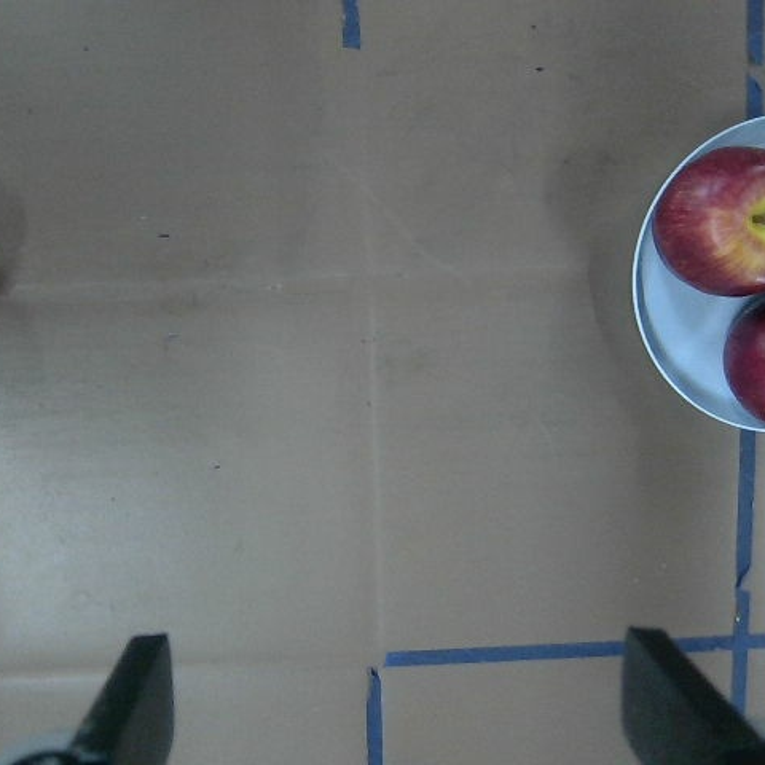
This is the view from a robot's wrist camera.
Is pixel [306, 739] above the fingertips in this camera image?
No.
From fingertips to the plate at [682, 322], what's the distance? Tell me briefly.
The straight-line distance between the gripper tips and the plate at [682, 322] is 363mm.
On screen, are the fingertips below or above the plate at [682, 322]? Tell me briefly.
In the camera image, the fingertips are below the plate at [682, 322].
